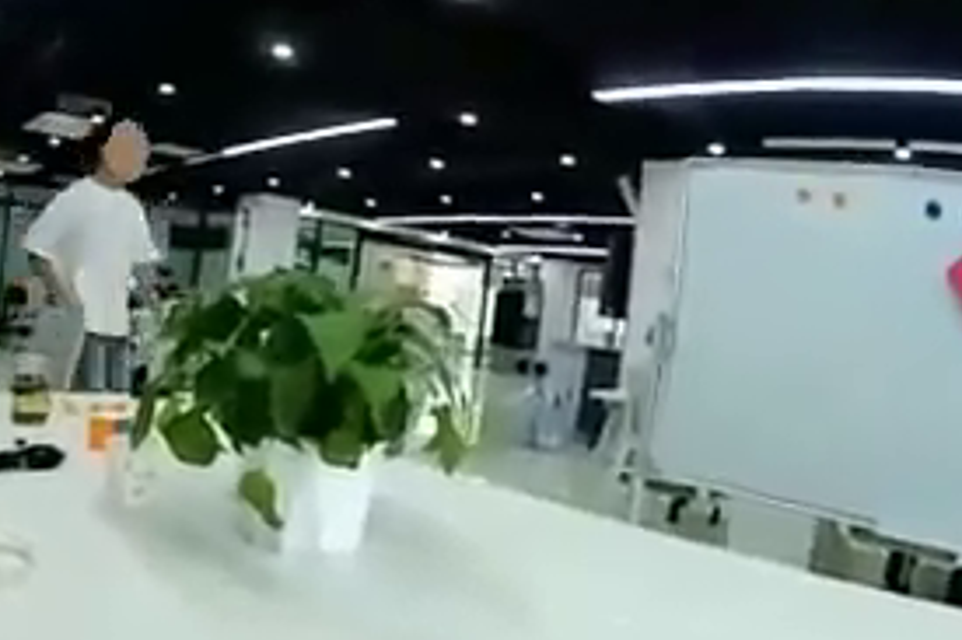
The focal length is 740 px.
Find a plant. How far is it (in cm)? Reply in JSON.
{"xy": [288, 358], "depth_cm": 70.1}
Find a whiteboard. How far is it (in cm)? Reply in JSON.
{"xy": [834, 386], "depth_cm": 109.0}
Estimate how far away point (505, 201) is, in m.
5.05
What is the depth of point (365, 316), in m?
0.69
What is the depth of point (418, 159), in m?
5.04
